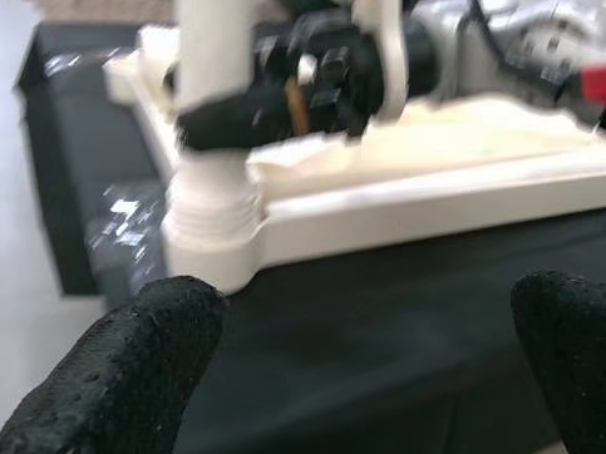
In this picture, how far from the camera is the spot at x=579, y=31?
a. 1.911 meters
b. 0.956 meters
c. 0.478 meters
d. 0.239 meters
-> d
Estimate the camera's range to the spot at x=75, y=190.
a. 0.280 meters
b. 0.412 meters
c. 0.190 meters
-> b
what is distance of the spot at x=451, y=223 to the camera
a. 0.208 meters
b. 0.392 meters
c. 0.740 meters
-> b
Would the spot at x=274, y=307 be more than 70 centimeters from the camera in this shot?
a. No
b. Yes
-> a
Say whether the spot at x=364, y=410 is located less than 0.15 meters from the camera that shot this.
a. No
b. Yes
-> a
